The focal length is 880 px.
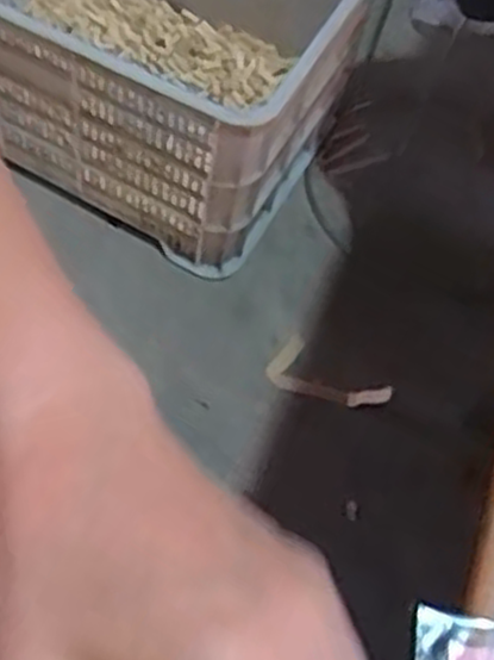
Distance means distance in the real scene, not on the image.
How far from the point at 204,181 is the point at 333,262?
301 mm

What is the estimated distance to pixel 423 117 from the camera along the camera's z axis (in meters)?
1.448

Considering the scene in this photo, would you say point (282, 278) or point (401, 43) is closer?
point (282, 278)

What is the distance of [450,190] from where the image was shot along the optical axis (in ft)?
4.509

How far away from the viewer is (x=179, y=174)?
3.540ft

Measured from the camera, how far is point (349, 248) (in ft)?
4.255

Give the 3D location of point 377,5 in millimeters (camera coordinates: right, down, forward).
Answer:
(190, -467, 1246)

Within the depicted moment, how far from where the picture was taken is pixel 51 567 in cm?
21.3

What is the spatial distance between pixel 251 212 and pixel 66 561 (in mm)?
990

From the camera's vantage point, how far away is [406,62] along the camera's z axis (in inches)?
62.76

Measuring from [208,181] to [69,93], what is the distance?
204 mm

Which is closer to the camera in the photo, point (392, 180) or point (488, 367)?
point (488, 367)

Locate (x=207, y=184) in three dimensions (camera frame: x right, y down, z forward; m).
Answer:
(-0.047, -0.179, 1.064)

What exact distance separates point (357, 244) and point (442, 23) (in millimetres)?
522

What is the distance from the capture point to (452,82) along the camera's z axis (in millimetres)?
1490

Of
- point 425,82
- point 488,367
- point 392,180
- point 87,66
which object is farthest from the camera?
point 425,82

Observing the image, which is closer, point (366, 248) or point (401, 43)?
point (366, 248)

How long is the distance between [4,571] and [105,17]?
1310 millimetres

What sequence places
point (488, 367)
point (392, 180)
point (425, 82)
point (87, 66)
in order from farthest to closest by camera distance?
point (425, 82)
point (392, 180)
point (488, 367)
point (87, 66)

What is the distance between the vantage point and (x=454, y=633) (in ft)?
0.882

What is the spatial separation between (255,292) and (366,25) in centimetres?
43.3

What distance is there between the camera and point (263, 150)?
3.371ft

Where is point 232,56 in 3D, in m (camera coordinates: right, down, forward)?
(-0.020, -0.441, 1.383)
